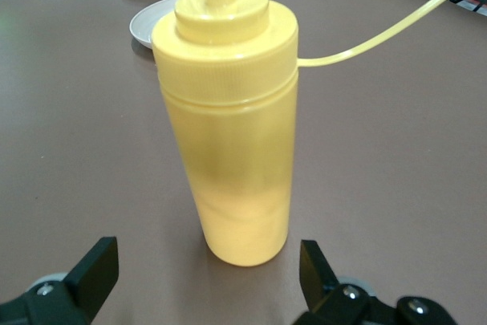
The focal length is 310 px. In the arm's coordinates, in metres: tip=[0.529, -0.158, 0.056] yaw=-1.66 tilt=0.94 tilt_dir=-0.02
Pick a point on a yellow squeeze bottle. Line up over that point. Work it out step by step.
Yellow squeeze bottle: pixel (229, 124)
Where the gripper would land: (225, 289)
Offset right in the image ~ 0.018 m
Offset up in the image ~ 0.014 m
Image right, in the arm's axes = (cos(yaw), sin(yaw)) = (cos(-1.66), sin(-1.66)) = (-0.089, -0.996)
Image up, in the arm's axes = (-sin(yaw), cos(yaw)) = (0.996, -0.089)
Move = offset right * image right + offset up * image up = 0.018 * (-0.089, -0.996) + 0.014 * (0.996, -0.089) = (0.012, -0.019) m
Goal = tip + move = (0.529, -0.158) + (0.012, -0.019) = (0.541, -0.177) m
Length of the move = sqrt(0.012**2 + (-0.019)**2) = 0.022 m
Lined up already (within 0.02 m)? 0.022 >= 0.02, so no
